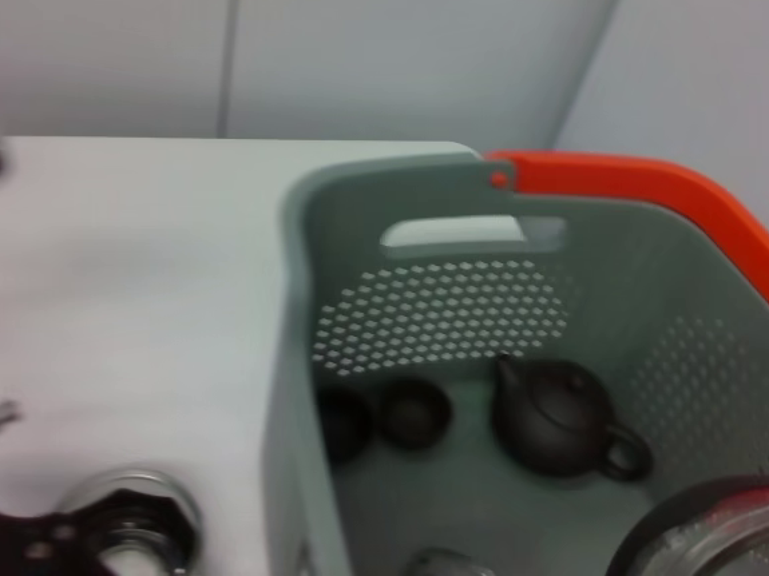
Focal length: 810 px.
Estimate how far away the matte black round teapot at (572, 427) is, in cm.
50.4
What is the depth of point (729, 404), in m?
0.46
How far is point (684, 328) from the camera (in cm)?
48.2
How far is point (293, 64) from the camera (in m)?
0.71
